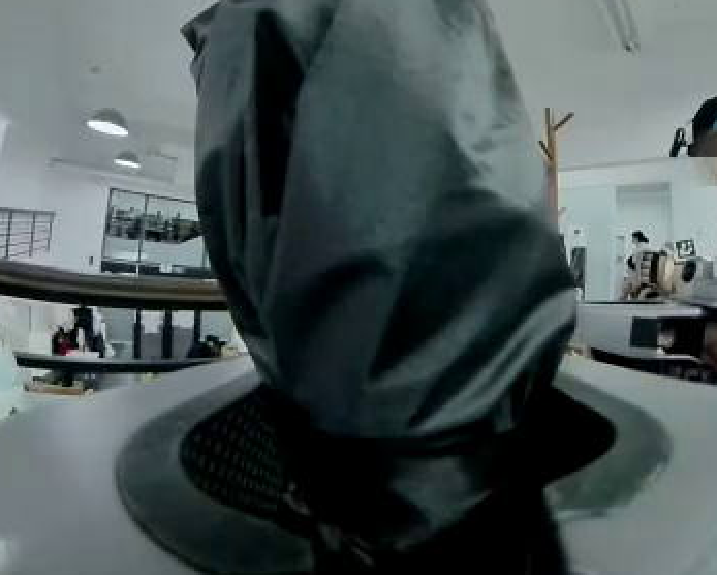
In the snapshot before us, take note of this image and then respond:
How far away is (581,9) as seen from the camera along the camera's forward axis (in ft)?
5.682

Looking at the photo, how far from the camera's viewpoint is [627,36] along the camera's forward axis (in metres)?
1.703

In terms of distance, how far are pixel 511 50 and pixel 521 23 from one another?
496 millimetres

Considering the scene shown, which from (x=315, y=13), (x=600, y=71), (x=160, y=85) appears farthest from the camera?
(x=160, y=85)

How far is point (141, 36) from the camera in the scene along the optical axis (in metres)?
2.731

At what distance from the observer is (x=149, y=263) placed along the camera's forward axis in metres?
6.037

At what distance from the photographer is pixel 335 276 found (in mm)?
73

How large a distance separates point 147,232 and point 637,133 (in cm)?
799.6

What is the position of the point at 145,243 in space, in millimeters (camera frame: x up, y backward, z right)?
(685, -5834, -4332)

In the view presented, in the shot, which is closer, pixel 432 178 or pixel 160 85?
pixel 432 178

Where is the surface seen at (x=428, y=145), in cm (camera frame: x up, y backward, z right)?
(3.2, -6.5, 1.6)

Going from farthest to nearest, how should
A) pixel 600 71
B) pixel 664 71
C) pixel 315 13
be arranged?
pixel 600 71 > pixel 664 71 > pixel 315 13

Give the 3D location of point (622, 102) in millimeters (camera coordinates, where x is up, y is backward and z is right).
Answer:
(1757, -2131, 2736)

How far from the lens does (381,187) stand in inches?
2.68

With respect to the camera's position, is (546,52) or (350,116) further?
(546,52)

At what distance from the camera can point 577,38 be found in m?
2.155

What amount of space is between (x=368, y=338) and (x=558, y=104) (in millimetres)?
4033

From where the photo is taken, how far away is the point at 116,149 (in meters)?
4.789

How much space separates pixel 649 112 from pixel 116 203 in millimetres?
8303

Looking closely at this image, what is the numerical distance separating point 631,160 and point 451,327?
3.639 metres

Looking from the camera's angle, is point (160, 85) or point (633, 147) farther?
point (160, 85)

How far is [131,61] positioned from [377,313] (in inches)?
214.62

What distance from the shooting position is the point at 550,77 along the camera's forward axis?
2680 millimetres
